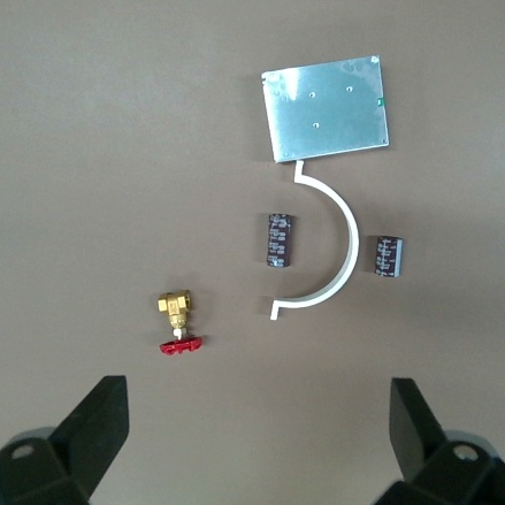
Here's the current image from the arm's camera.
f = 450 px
How much left-right adjustment before the fingers are lined up with the white curved bracket?
Right by 0.054 m.
If the hand keeps moving straight where it points, how far until the fingertips are level with the white curved bracket?
0.382 m.
